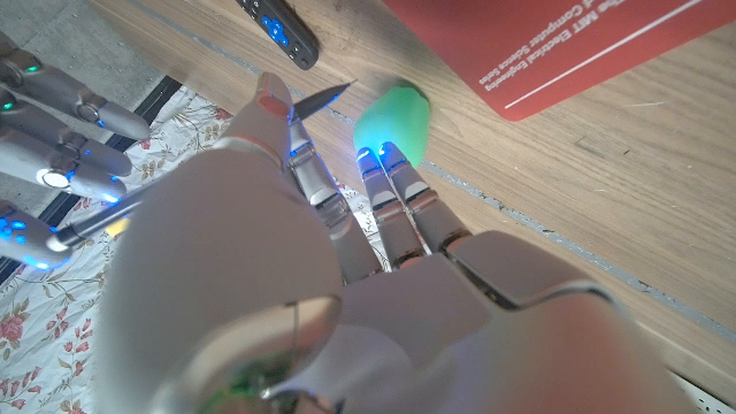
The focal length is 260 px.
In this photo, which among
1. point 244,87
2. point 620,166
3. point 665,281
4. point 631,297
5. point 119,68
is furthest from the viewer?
point 119,68

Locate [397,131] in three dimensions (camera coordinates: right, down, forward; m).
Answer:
(0.030, -0.063, 0.219)

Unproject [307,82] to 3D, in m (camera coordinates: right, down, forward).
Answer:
(-0.071, -0.155, 0.333)

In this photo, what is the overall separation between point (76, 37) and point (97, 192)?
2.297ft

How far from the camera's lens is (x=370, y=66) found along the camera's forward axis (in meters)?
0.247

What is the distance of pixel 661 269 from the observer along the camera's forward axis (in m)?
0.256

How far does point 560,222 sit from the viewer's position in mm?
284

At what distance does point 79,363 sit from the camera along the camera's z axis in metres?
0.536

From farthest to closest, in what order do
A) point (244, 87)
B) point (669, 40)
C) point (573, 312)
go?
point (244, 87)
point (669, 40)
point (573, 312)

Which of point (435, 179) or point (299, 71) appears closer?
point (299, 71)

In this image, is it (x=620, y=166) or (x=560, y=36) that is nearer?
(x=560, y=36)

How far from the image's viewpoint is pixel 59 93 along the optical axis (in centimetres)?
14.2

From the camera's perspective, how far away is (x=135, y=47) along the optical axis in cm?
63.4

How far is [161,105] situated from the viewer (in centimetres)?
70.6

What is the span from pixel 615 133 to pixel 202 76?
0.658m

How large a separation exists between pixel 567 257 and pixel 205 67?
0.658m

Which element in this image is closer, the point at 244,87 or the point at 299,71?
the point at 299,71

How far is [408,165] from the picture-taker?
0.486ft

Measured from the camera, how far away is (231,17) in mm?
310

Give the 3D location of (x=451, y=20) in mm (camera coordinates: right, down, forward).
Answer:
(46, -92, 134)

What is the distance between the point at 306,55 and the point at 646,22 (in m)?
0.243

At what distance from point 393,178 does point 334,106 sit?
9.26 inches

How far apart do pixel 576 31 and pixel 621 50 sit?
18 mm
